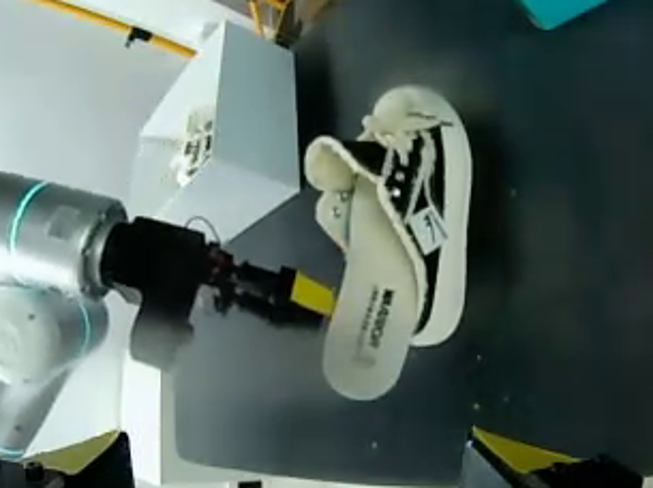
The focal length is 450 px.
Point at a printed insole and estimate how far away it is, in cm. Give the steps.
Location: (371, 328)
Edge pixels: (341, 285), (416, 299)
Apparent size = sqrt((416 - 341)^2 + (299 - 285)^2) = 76 px
Physical size ≈ 6.3 cm
Depth = focal length * physical size / apparent size = 450 * 6.3 / 76 = 37.3 cm
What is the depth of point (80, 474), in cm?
7.9
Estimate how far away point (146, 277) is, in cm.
34.8
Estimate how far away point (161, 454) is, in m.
1.161
